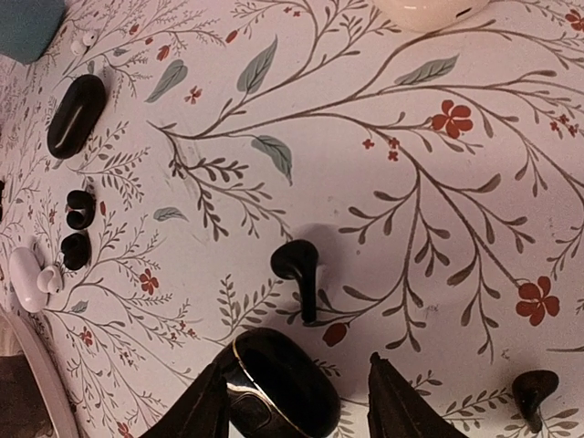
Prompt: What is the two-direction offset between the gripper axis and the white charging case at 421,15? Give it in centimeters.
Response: The sideways and vertical offset from the gripper's axis to the white charging case at 421,15 is 4.8 cm right and 11.6 cm up.

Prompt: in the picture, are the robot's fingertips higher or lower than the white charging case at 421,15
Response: In the picture, the robot's fingertips appear lower than the white charging case at 421,15.

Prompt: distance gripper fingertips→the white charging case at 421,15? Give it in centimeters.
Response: The fingertips are 13.8 cm from the white charging case at 421,15.

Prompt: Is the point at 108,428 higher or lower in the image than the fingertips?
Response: In the image, the point at 108,428 appears lower than the fingertips.

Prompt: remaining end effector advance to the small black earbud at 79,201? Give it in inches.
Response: Something like 3.8 in.

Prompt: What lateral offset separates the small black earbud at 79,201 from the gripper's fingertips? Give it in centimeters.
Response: Close to 13.9 cm left.

